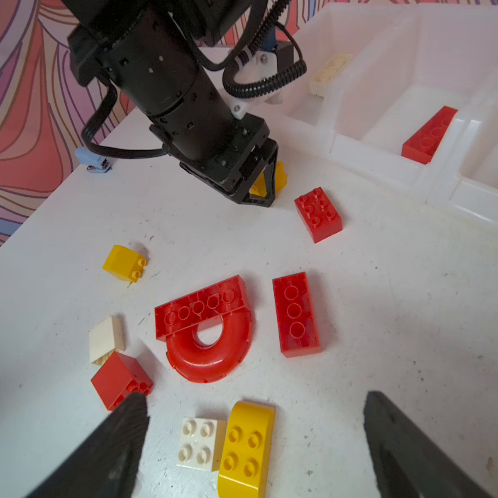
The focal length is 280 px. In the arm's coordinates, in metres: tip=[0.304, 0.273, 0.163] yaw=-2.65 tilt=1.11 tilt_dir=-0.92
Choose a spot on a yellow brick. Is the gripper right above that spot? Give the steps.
Yellow brick: at (249, 436)
Going straight down, the gripper lands at: (313, 438)
Error right in the image ≈ -0.045 m
Error up in the image ≈ 0.000 m
Image right, in the arm's axes = (cos(yaw), sin(yaw)) = (cos(-2.65), sin(-2.65)) = (-0.882, -0.472)
Image up, in the arm's axes = (-sin(yaw), cos(yaw)) = (0.472, -0.882)
Move = error right × image right + error up × image up = -0.045 × (-0.882, -0.472) + 0.000 × (0.472, -0.882) = (0.040, 0.021) m
Target = tip + move = (0.304, 0.273) + (0.040, 0.021) = (0.344, 0.294) m
Distance to move = √(0.040² + 0.021²) = 0.045 m
Lined up (within 0.02 m)? 0.045 ≥ 0.02, so no
